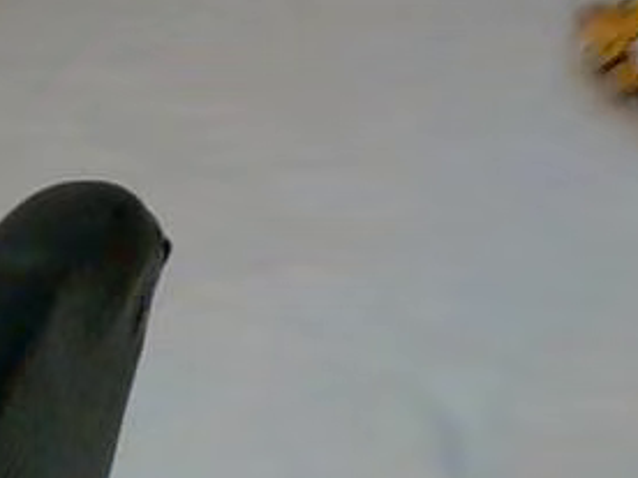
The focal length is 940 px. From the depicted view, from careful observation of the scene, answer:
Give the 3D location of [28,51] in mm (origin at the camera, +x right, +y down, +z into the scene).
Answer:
(-267, -173, 872)

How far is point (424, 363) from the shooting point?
0.405 meters

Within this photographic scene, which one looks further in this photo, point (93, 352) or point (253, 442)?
point (253, 442)

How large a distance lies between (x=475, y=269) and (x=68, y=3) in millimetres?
692

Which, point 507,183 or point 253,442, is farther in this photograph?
point 507,183

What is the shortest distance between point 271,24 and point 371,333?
50.3 centimetres

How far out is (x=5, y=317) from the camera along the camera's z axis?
74mm

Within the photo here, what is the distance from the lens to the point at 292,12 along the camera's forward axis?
88.3 centimetres

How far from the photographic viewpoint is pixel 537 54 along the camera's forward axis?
722mm

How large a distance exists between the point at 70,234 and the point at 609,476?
28.9 centimetres

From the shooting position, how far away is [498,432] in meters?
0.363

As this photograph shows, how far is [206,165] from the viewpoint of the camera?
24.04 inches

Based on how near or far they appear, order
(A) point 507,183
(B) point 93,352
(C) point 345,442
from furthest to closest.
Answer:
1. (A) point 507,183
2. (C) point 345,442
3. (B) point 93,352

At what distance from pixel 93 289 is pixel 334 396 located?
315 millimetres

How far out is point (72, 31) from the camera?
91.4 centimetres

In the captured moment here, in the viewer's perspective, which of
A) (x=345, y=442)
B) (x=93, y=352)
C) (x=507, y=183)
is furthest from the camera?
(x=507, y=183)

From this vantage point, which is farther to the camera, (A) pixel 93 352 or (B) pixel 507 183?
(B) pixel 507 183

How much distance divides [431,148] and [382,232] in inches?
4.20

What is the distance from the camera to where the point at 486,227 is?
0.497m

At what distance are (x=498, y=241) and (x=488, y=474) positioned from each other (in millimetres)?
166

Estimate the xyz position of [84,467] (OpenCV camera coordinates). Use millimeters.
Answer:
(-20, 20, 87)

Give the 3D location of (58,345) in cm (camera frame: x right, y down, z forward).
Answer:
(-2.1, 0.8, 7.8)

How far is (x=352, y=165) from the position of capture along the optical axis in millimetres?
587
